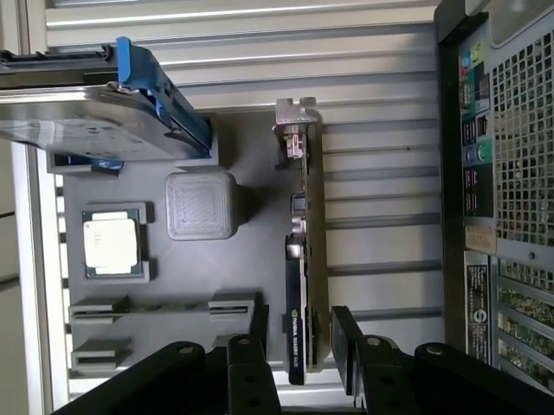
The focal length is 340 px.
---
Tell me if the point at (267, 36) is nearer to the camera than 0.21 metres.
nope
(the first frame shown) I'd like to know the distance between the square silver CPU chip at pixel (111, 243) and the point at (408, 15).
Best guess: 0.30 metres.
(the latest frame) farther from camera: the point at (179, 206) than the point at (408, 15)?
nope
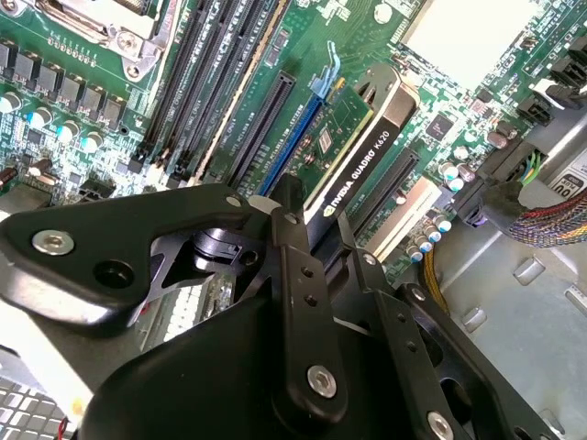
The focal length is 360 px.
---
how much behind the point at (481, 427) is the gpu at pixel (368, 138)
by 0.04 metres
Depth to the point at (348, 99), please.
0.15 metres from the camera.
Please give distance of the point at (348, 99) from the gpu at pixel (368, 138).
Roughly 0.03 metres in a straight line.
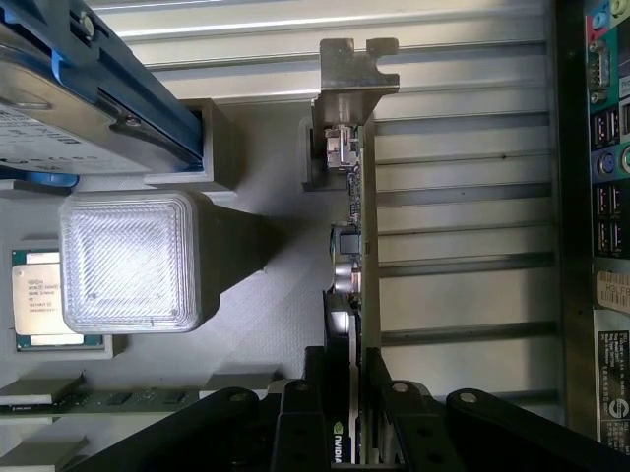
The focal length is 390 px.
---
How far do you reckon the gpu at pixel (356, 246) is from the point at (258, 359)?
About 0.11 metres apart.
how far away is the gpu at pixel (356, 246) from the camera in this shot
Around 0.14 metres.
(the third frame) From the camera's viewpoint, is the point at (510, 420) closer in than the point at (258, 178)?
yep
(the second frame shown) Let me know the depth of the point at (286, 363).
Roughly 0.06 metres.
